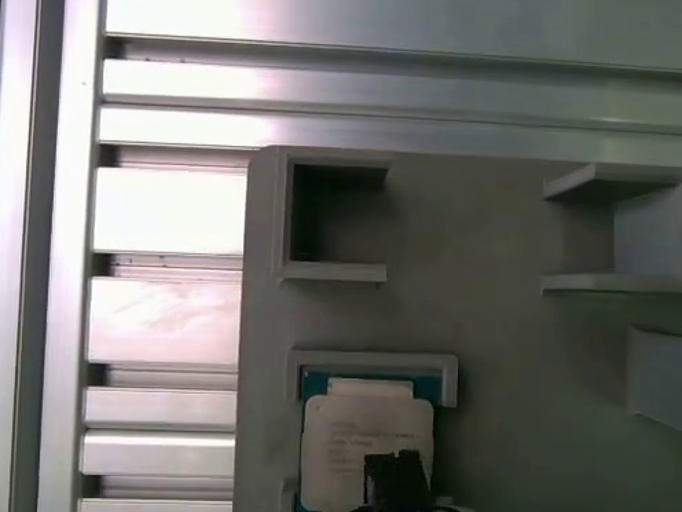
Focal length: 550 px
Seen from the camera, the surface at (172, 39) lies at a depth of 20.4 centimetres.
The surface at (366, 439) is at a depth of 17.4 centimetres.
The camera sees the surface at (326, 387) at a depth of 18.2 centimetres.
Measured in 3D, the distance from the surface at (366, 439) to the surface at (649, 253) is 11.1 centimetres.
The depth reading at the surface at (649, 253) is 17.5 centimetres.
